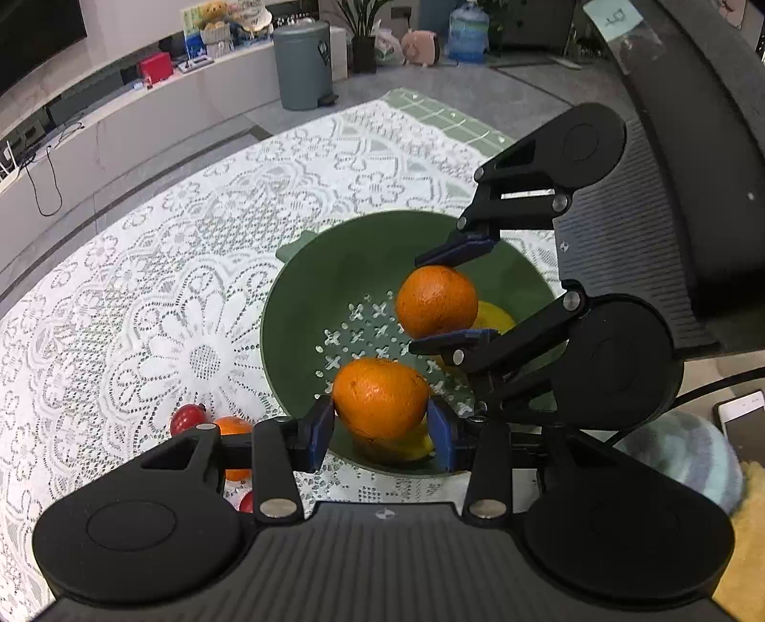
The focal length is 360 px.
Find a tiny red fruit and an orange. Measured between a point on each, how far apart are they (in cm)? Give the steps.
Tiny red fruit: at (190, 415), depth ≈ 23.5 cm
Orange: at (436, 301), depth ≈ 18.2 cm
Gap across the image ≈ 19.2 cm
Depth gap = 23.5 - 18.2 = 5.3 cm
Total distance = sqrt(gap across the image^2 + depth gap^2) = sqrt(19.2^2 + 5.3^2) = 19.9 cm
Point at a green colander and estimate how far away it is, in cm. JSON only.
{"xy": [328, 314], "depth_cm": 29.1}
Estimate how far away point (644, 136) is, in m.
0.088
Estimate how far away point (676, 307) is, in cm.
7.8
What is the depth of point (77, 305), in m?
0.315
